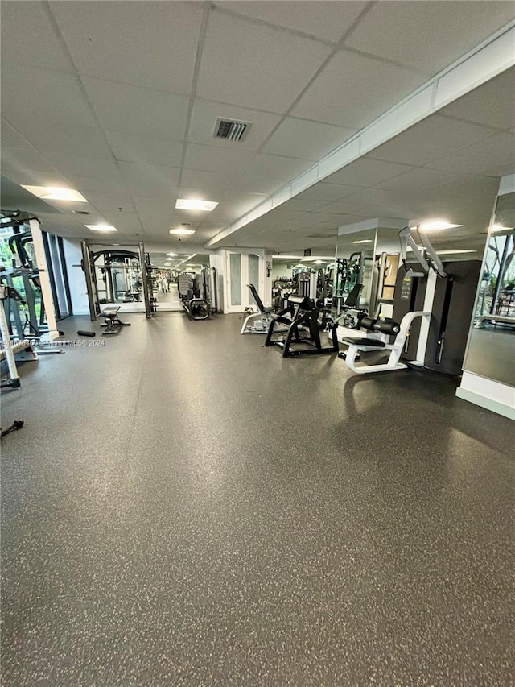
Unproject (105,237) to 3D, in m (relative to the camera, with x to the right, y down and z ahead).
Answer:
(-5.44, -3.79, 9.66)

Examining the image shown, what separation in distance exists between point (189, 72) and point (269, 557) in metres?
2.92

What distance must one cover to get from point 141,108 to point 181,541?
3048 mm

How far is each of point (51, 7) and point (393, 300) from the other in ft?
17.0

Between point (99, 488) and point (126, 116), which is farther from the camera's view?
point (126, 116)

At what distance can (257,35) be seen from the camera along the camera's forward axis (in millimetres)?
1518

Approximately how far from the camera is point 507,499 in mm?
1704

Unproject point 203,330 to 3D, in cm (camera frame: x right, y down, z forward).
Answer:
(-143, -34, 715)

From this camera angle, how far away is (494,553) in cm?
136

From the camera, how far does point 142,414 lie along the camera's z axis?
2.73 m

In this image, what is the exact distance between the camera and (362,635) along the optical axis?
3.40 feet

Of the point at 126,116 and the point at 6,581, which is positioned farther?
the point at 126,116

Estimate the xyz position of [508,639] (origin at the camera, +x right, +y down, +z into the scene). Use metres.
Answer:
(0.95, 1.12, 1.02)

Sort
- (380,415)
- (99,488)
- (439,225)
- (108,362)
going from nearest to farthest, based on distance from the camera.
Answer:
(99,488)
(380,415)
(108,362)
(439,225)

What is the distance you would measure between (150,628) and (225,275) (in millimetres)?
10048

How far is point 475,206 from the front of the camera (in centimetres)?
434

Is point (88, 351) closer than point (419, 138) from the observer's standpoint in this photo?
No

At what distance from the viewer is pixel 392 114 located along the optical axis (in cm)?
214

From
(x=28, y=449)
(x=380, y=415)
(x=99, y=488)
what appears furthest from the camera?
(x=380, y=415)

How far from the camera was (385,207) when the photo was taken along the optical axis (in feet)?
14.7

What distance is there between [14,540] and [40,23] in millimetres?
2736

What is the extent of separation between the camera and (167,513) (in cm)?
158

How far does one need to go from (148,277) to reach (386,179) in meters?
8.90
